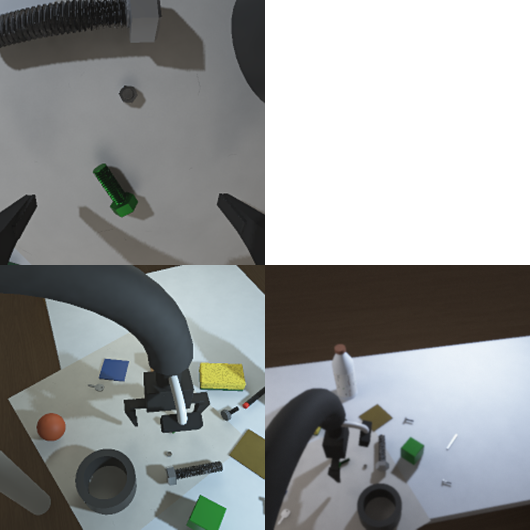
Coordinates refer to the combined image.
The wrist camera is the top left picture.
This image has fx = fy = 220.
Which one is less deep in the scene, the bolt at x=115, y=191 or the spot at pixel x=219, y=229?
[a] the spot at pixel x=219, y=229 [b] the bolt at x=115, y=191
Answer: b
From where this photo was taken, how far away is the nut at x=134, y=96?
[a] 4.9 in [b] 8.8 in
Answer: a
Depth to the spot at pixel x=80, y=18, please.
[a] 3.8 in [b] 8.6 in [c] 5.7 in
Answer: a
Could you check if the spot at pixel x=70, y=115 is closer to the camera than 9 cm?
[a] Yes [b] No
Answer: b
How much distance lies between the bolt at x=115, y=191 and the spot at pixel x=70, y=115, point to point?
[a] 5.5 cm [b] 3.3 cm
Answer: a
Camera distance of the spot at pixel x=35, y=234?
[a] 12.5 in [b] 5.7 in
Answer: b
